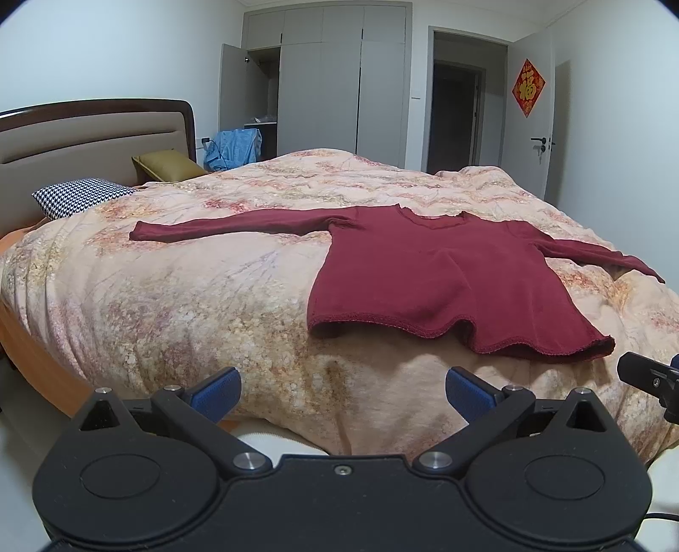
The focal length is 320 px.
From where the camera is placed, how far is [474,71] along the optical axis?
10.892 ft

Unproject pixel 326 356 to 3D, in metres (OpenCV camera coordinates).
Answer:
(-0.017, 0.056, 0.285)

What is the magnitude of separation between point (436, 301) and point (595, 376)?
0.211 m

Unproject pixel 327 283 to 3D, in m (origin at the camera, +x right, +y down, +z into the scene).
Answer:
(-0.019, -0.012, 0.352)

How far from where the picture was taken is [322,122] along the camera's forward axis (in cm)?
279.4

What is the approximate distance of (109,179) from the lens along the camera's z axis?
1285 mm

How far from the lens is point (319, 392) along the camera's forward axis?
0.904 ft

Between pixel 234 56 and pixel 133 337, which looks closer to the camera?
pixel 133 337

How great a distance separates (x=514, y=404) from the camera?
84 mm

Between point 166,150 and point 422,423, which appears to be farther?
point 166,150

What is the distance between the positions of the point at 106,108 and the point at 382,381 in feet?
6.401

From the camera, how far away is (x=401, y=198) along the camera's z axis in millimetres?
920

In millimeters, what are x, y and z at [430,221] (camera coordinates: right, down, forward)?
(190, -163, 675)

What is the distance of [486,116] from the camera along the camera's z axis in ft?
11.347

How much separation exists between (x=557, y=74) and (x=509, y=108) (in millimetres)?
662

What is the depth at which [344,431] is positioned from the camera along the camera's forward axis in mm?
270

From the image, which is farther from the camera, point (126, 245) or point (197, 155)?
point (197, 155)

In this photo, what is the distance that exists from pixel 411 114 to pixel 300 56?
127.6 cm

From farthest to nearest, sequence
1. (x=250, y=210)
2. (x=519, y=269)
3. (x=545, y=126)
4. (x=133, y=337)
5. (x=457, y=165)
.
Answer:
(x=457, y=165) → (x=545, y=126) → (x=250, y=210) → (x=519, y=269) → (x=133, y=337)

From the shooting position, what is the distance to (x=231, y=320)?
1.058 feet

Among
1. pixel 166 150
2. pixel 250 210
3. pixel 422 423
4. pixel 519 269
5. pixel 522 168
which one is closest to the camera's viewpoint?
pixel 422 423

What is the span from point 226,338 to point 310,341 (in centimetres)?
9.0

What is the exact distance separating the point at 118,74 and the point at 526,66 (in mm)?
3176
